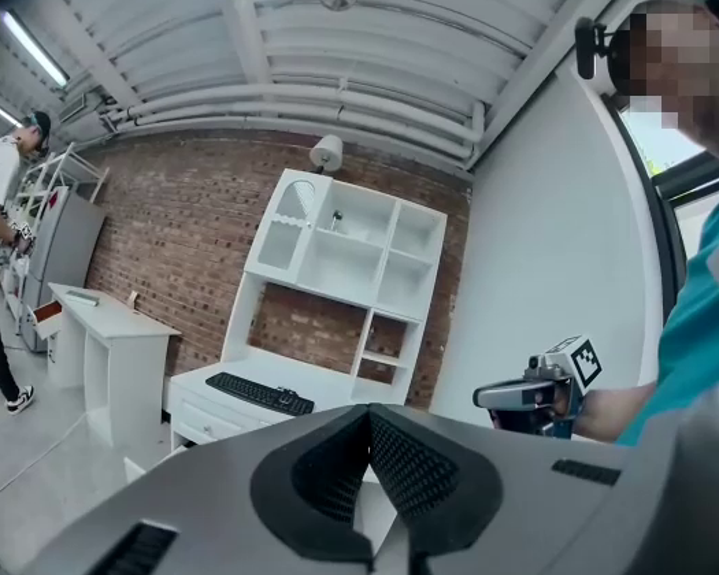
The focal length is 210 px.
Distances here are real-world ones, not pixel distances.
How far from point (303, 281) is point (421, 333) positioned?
2.280 ft

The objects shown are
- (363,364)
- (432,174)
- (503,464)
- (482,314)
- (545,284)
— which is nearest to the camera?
(503,464)

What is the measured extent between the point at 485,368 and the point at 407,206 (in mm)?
999

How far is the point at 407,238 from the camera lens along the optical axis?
136.1 cm

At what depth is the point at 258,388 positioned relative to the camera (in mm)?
773

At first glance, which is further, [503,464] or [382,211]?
[382,211]

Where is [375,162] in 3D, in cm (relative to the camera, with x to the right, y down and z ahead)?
(12.4, -101.0, 154.9)

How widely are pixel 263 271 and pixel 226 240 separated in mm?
638

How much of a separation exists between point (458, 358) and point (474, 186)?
1.41 meters

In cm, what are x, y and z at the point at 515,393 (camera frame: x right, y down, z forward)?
(19.0, 12.7, 19.5)

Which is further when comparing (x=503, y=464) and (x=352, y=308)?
(x=352, y=308)

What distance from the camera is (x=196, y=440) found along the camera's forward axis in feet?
1.82

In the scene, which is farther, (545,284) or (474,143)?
(474,143)

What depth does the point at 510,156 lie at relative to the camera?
111.5 cm

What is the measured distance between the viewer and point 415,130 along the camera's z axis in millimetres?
1273

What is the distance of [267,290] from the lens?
1.32m

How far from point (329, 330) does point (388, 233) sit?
0.70m

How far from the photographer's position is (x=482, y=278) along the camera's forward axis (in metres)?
1.17

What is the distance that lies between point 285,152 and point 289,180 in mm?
659

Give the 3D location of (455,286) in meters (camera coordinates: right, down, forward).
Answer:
(0.694, -0.013, 1.421)

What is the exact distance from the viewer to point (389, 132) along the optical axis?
51.89 inches

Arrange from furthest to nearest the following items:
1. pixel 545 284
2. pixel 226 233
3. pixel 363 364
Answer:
1. pixel 226 233
2. pixel 363 364
3. pixel 545 284

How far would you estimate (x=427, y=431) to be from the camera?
6.6 centimetres
